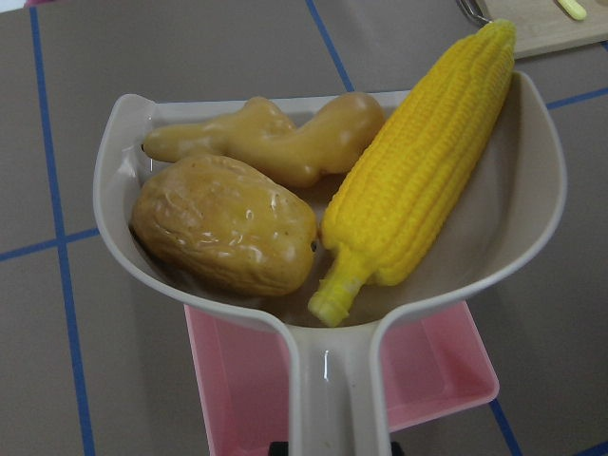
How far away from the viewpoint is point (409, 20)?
66.3 centimetres

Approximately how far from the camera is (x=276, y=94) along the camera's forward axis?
601 mm

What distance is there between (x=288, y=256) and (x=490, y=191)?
0.106 m

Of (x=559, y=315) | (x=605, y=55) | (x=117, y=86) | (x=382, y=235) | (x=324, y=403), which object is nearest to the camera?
(x=324, y=403)

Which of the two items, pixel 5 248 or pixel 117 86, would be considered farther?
pixel 117 86

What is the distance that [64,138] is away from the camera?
0.565 m

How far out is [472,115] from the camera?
20.0cm

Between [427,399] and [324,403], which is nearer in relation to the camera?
[324,403]

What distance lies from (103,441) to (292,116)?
0.385m

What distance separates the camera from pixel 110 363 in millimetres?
463

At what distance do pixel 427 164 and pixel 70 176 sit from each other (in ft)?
1.620

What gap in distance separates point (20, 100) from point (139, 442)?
0.465 m

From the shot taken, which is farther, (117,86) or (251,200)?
(117,86)

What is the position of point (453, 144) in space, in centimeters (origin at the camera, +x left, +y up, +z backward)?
(-6.6, 3.8, -19.5)

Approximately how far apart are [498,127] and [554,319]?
363mm

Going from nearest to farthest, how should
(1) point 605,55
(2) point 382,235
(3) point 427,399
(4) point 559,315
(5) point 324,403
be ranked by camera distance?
1. (5) point 324,403
2. (2) point 382,235
3. (3) point 427,399
4. (4) point 559,315
5. (1) point 605,55

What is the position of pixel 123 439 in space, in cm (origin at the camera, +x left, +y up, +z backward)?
(17.8, -20.6, -43.6)

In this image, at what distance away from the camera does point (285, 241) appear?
18.1cm

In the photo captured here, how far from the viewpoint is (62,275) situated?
0.498 meters

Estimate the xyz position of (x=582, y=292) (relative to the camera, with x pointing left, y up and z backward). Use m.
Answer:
(-0.321, -0.071, -0.508)

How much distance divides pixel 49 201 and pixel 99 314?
0.522 ft

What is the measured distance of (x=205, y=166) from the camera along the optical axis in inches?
7.49

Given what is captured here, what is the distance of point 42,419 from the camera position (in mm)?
440
